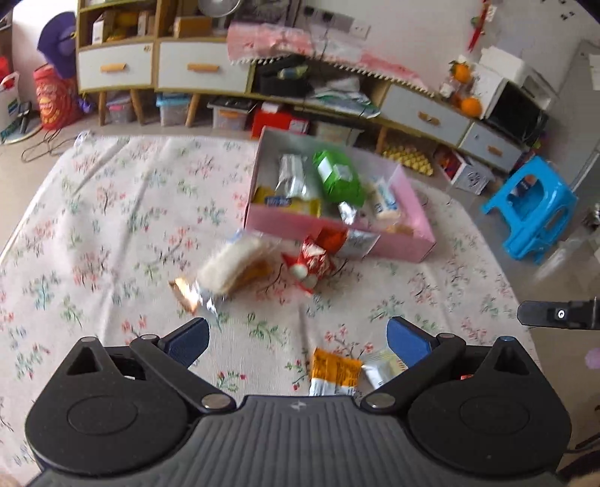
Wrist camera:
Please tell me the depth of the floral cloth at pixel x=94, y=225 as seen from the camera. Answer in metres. Close to 0.273 metres.
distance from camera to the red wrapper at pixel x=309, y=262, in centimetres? About 28.3 centimetres from the camera.
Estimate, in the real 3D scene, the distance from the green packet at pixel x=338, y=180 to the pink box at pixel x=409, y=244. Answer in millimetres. Close to 128 millimetres.
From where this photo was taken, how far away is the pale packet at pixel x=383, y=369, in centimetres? Looks like 24.4 centimetres.
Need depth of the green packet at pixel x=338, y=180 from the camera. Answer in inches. Close to 14.5 inches.
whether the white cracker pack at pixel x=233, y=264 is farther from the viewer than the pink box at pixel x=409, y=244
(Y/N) N
